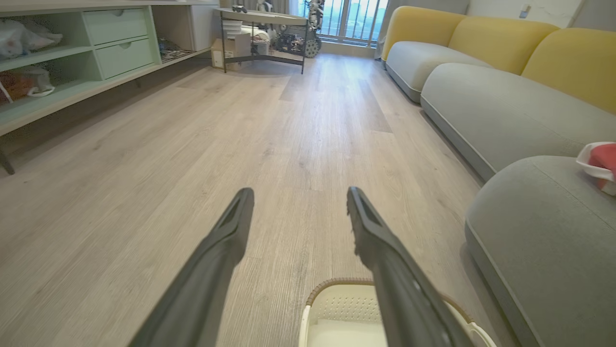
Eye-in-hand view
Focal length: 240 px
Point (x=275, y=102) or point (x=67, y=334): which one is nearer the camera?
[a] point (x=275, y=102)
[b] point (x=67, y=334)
[b] point (x=67, y=334)
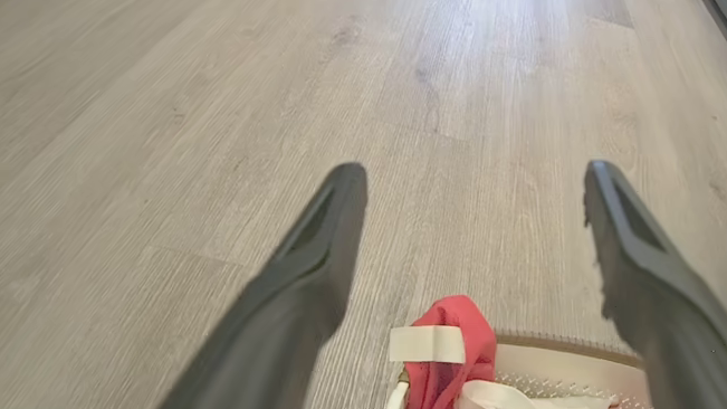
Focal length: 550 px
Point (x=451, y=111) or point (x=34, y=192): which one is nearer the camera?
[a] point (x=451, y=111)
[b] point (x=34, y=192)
[b] point (x=34, y=192)
